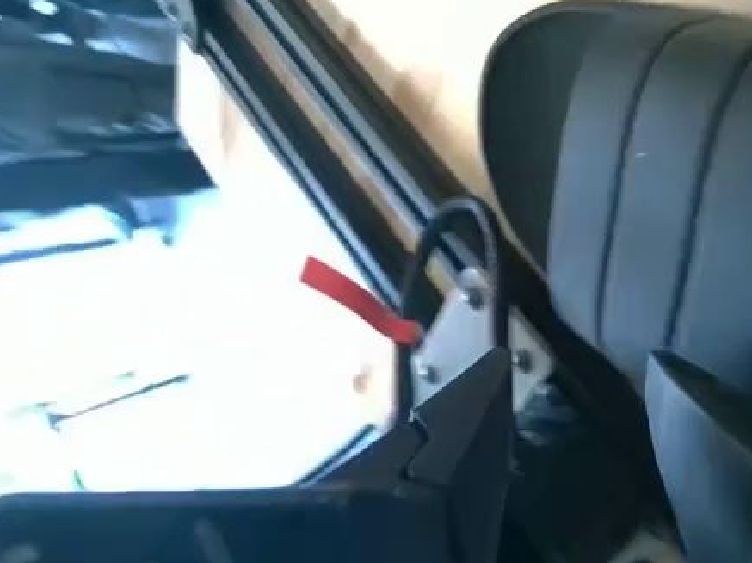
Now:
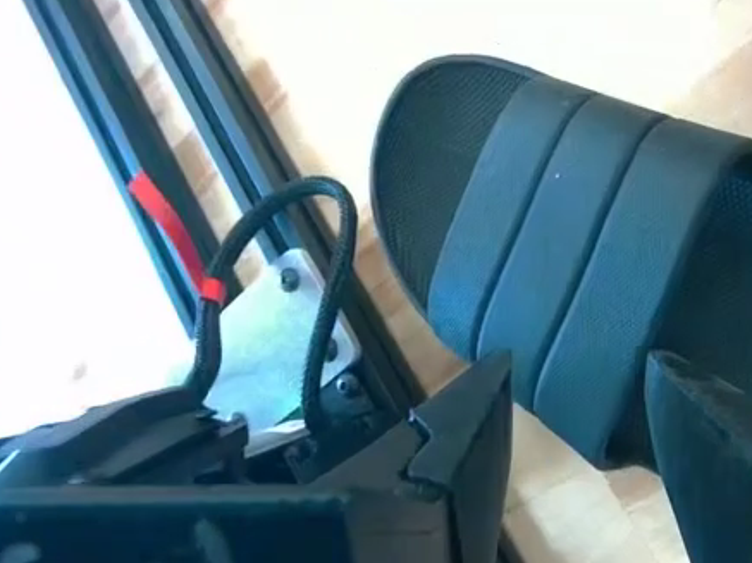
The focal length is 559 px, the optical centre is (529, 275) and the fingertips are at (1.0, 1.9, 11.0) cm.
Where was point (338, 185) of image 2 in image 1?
[478, 201]
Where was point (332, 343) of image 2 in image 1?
[522, 355]
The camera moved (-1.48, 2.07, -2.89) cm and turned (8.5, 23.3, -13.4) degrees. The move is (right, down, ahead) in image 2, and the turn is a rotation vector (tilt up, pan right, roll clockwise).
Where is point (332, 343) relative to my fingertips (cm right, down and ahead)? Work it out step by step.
Match in image 1: (522, 355)
Lens distortion: small
Corrected for the turn = (522, 355) rotated by (-8.5, -23.3, 13.4) degrees = (244, 422)
Disparity in x = 244 - 332 = -88 px
Pixels from centre = 244 - 529 = -285 px
Depth = (focal length × move right - pixels from centre × move ahead) / disparity = (559 × (-1.48) - (-285) × (-2.89)) / (-88) = (-827.32 - 823.65) / (-88) = -1650.97 / (-88) = 18.8 cm
Right of the camera = (x - centre x) × depth / focal length = (332 - 529) × 18.8 / 559 = -6.6 cm
Down from the camera = (y - centre y) × depth / focal length = (343 - 275) × 18.8 / 559 = 2.3 cm
Offset = (right, down, depth) - fingertips = (-6.6, 2.3, 18.8) - (1.0, 1.9, 11.0) = (-7.6, 0.4, 7.8) cm
Between the fingers? no
